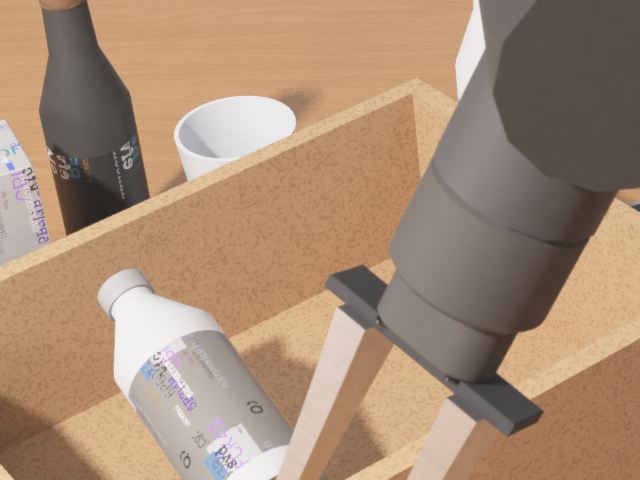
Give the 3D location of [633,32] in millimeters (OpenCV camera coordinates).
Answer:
(95, -63, 575)

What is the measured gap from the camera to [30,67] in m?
1.56

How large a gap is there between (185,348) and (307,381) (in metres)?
0.18

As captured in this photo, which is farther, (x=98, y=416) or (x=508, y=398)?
(x=98, y=416)

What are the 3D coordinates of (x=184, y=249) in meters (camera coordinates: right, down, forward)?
(-0.084, 0.006, 1.177)

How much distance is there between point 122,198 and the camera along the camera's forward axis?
124.1cm

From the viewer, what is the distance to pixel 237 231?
119.5cm

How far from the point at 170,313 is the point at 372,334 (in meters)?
0.36

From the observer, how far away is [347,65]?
151.0 cm

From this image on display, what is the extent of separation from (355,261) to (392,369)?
10.6 cm

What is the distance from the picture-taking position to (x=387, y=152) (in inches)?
48.85

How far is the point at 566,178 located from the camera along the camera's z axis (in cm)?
60.6

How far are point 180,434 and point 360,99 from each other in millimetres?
518

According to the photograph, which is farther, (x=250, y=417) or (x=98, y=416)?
(x=98, y=416)

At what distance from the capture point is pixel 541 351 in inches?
46.69

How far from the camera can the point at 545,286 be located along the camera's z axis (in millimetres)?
644

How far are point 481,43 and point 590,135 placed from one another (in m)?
0.60

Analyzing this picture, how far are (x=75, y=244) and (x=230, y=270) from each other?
0.388ft

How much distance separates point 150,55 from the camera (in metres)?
1.56

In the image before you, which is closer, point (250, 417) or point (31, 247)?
point (250, 417)

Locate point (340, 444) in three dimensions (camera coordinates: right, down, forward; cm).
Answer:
(1.2, 12.2, 113.5)

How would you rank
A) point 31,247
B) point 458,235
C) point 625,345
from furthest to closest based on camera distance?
point 31,247 > point 625,345 > point 458,235

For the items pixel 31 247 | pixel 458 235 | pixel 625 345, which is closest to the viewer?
pixel 458 235
